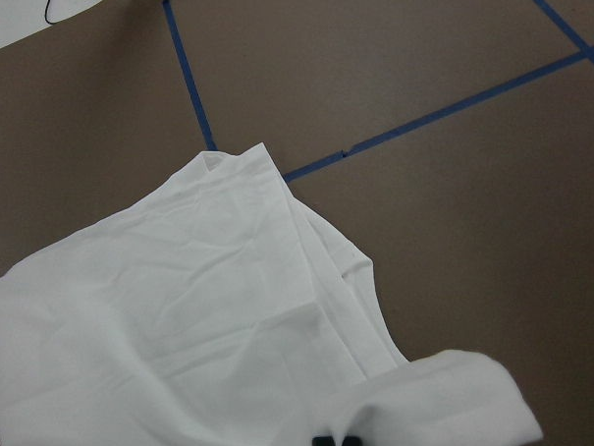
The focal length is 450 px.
The camera is separated from the surface at column 401, row 211 by 41.2 centimetres.
The depth of the surface at column 537, row 362 is 33.5 centimetres.
The straight-line distance between the surface at column 537, row 362 and the surface at column 62, row 79 is 63.2 centimetres.
Seen from the camera, the surface at column 4, row 18 lies at a depth of 70.5 centimetres.
